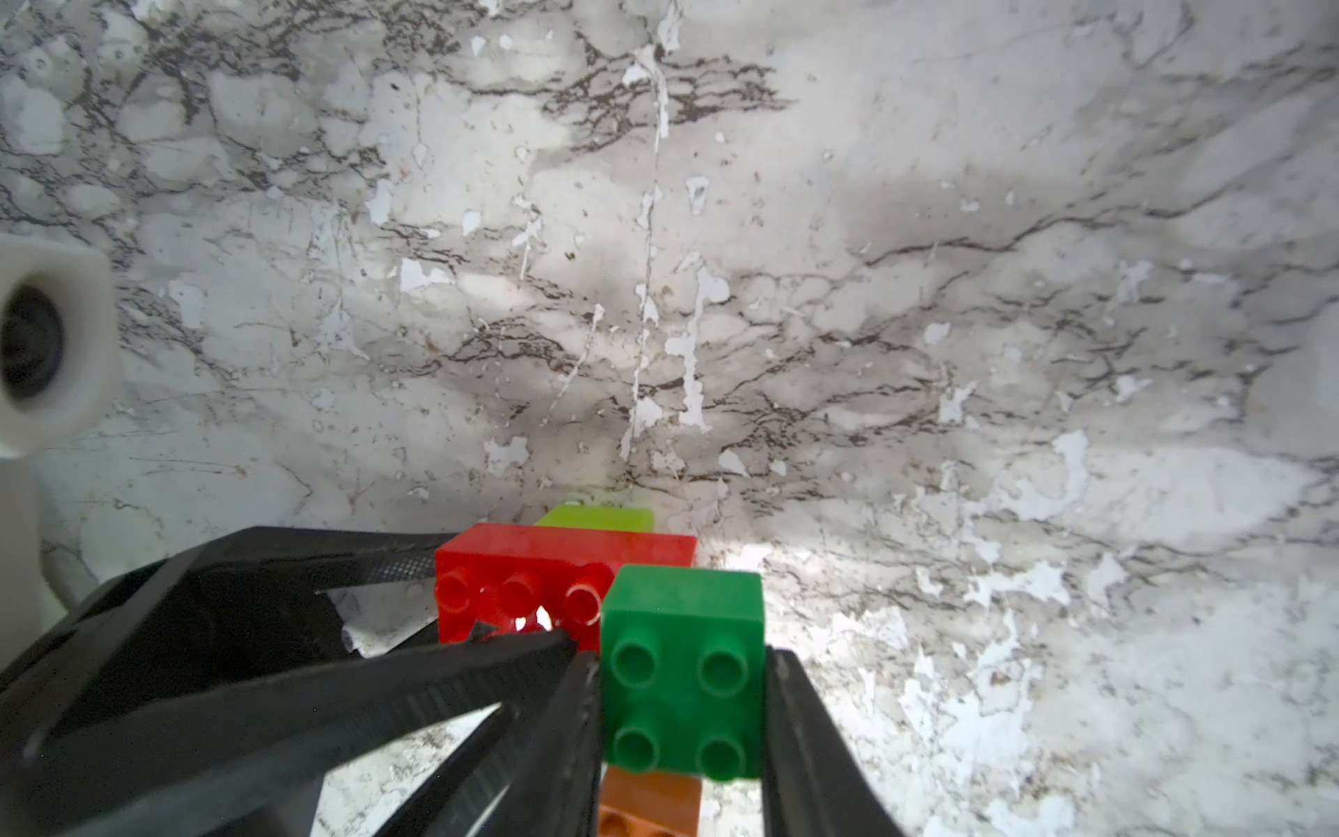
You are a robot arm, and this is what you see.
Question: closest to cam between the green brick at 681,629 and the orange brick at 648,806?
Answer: The green brick is nearer.

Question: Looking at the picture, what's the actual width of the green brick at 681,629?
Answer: 30 millimeters, roughly.

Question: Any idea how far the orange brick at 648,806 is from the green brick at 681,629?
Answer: Looks like 92 millimeters.

